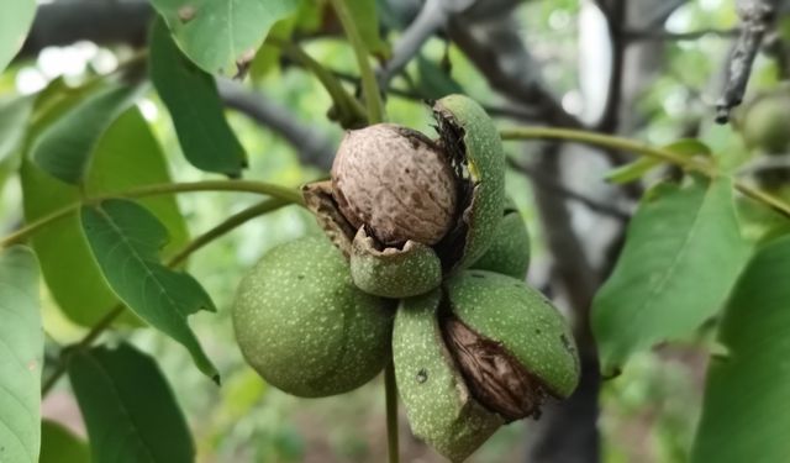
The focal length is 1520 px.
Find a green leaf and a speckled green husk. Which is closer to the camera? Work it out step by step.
Green leaf: pixel (103, 177), depth: about 51.2 cm
Speckled green husk: pixel (478, 172), depth: about 37.9 cm
Depths: 37.9 < 51.2
Closer to the camera: speckled green husk
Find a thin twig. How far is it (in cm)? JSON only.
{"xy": [172, 263], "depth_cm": 45.1}
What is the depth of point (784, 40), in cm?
66.9
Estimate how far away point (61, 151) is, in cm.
46.2
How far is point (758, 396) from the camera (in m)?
0.414
